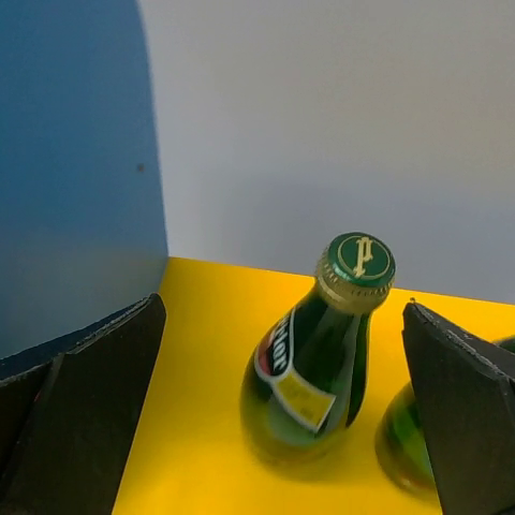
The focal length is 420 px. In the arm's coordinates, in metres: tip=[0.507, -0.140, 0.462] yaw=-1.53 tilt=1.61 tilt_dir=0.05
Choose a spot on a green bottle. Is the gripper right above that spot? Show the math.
Green bottle: at (306, 372)
Going straight down, the gripper lands at: (249, 416)
Offset right in the image ≈ 0.019 m
Offset up in the image ≈ 0.000 m
Image right, in the arm's axes = (cos(yaw), sin(yaw)) = (cos(-1.53), sin(-1.53)) = (0.041, -0.999)
Image up, in the arm's axes = (-sin(yaw), cos(yaw)) = (0.999, 0.041)
Move = offset right × image right + offset up × image up = 0.019 × (0.041, -0.999) + 0.000 × (0.999, 0.041) = (0.001, -0.019) m
New position = tip + move = (0.507, -0.140) + (0.001, -0.019) = (0.508, -0.159) m
Length of the move = √(0.001² + (-0.019)²) = 0.019 m
Lined up (within 0.02 m)? 0.019 < 0.02, so yes
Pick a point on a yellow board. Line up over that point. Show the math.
Yellow board: at (191, 466)
Going straight down, the gripper lands at: (249, 416)
Offset right in the image ≈ -0.029 m
Offset up in the image ≈ -0.008 m
Image right, in the arm's axes = (cos(yaw), sin(yaw)) = (cos(-1.53), sin(-1.53)) = (0.041, -0.999)
Image up, in the arm's axes = (-sin(yaw), cos(yaw)) = (0.999, 0.041)
Move = offset right × image right + offset up × image up = -0.029 × (0.041, -0.999) + (-0.008) × (0.999, 0.041) = (-0.009, 0.029) m
New position = tip + move = (0.507, -0.140) + (-0.009, 0.029) = (0.498, -0.111) m
Length of the move = √((-0.009)² + 0.029²) = 0.030 m
Already lined up (within 0.02 m)? 0.030 ≥ 0.02, so no
